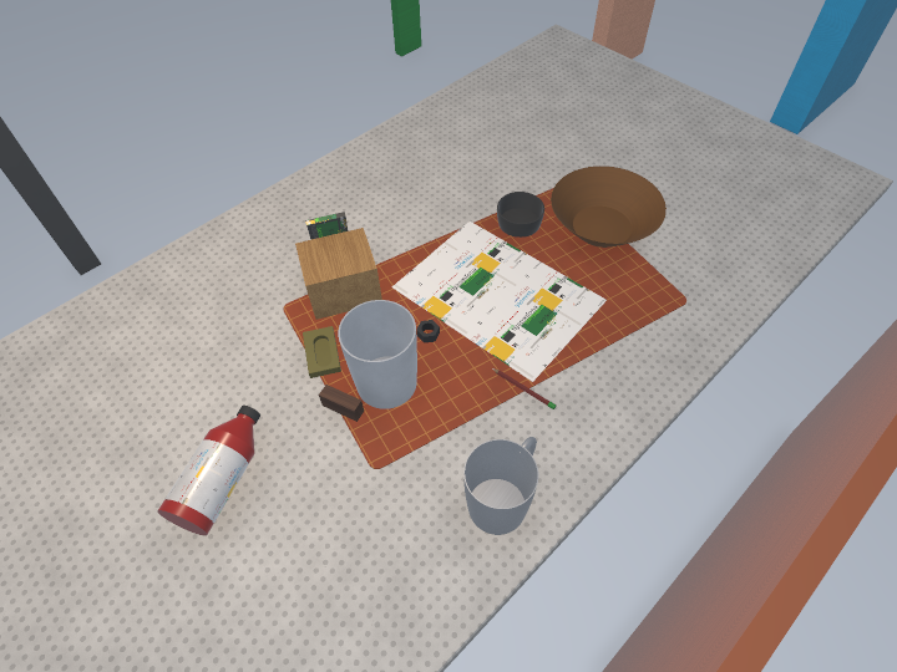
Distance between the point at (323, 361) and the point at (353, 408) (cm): 12
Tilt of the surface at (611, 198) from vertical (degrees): 41
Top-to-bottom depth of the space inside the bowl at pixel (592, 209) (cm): 6
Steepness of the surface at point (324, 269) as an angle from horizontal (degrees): 0
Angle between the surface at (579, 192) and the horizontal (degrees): 49
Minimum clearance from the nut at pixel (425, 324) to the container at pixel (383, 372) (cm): 4
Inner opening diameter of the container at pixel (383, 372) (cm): 10
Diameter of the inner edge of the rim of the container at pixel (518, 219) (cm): 8
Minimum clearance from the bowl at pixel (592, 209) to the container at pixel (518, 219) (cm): 2
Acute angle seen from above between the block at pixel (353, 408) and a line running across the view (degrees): 27
